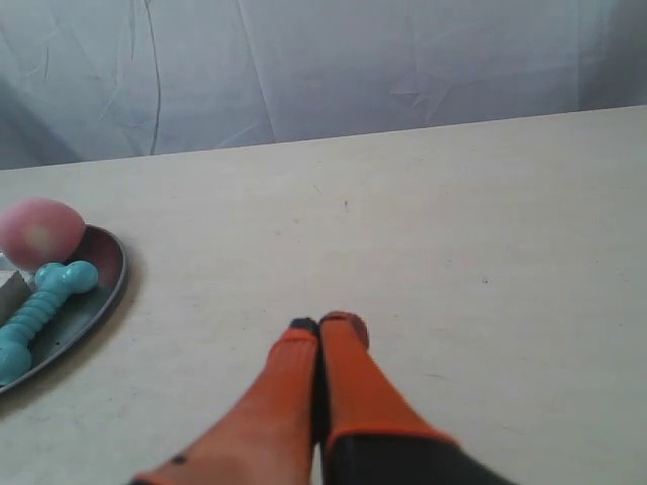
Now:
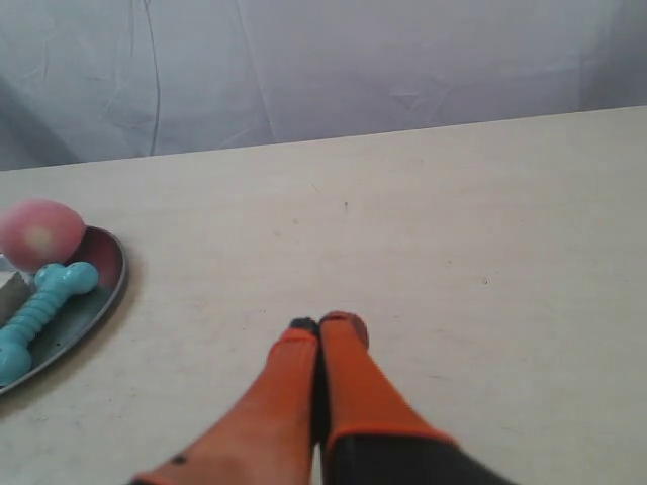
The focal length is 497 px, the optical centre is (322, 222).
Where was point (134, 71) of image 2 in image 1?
[135, 70]
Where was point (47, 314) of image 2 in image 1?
[46, 313]
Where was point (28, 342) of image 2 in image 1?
[28, 341]
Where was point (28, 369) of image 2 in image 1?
[28, 368]
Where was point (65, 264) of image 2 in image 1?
[64, 263]
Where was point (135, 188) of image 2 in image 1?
[136, 187]
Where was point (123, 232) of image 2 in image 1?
[123, 232]
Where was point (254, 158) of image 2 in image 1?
[254, 157]
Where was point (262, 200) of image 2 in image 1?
[262, 199]
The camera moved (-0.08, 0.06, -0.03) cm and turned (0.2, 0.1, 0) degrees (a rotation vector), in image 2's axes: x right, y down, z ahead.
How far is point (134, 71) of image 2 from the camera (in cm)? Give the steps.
In image 1: (135, 70)
Lens distortion: small
Without the rotation = (135, 70) rotated by (-0.2, -0.1, 0) degrees = (134, 72)
Parallax in y = 72 − 71 = 1 px, too small to triangulate
Depth by eye ≈ 84.4 cm
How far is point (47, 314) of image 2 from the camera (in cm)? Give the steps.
In image 1: (46, 313)
Lens distortion: small
Without the rotation = (46, 313) rotated by (-0.2, -0.1, 0) degrees = (45, 315)
Parallax in x = 45 − 47 = -2 px, too small to triangulate
Depth by eye ≈ 43.3 cm
